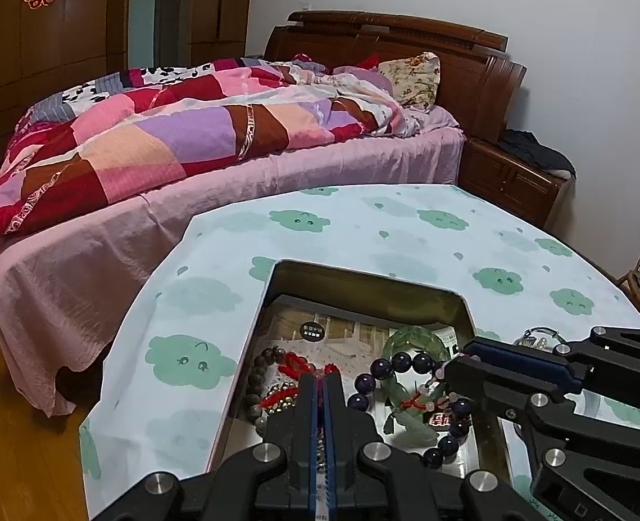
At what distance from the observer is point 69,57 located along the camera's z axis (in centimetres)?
192.6

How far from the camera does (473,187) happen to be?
62.93 inches

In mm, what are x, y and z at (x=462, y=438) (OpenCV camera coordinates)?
(91, 110, 184)

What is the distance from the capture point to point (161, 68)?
1.753 m

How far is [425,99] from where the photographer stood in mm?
1573

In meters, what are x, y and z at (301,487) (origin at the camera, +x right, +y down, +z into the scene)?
(-0.004, 0.051, 0.066)

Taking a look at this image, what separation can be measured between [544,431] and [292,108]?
3.811 feet

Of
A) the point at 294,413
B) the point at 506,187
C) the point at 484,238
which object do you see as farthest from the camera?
the point at 506,187

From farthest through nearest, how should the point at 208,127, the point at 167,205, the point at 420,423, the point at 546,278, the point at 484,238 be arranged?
the point at 208,127 > the point at 167,205 > the point at 484,238 > the point at 546,278 > the point at 420,423

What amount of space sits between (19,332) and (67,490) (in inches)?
15.93

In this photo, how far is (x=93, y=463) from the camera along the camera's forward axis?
0.174 m

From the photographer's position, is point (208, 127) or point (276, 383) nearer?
point (276, 383)

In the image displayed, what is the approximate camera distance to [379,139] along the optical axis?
1.273 meters

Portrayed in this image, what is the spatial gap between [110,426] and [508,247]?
461mm

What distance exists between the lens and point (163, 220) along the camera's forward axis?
72.4 centimetres

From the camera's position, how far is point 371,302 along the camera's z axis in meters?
0.268

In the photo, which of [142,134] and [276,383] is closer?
[276,383]

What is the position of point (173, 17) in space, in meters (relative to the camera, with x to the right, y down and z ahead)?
(-1.385, -2.413, 2.532)

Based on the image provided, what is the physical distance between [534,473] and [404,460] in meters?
0.051

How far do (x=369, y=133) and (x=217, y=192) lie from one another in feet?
2.317

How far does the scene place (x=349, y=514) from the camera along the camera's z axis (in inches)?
2.41

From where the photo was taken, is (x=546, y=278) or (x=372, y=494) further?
(x=546, y=278)

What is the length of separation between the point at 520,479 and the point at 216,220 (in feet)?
1.233
